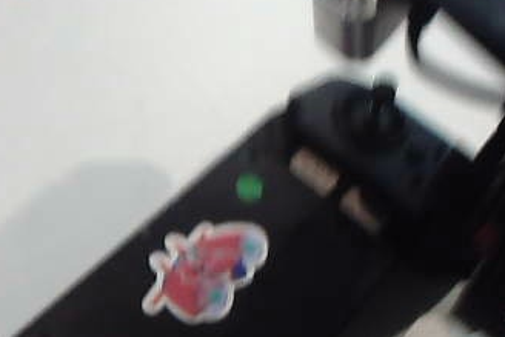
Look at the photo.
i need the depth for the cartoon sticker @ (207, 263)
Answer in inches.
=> Somewhere near 9.7 in.
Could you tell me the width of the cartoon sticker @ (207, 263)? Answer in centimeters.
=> Probably around 3.6 cm.
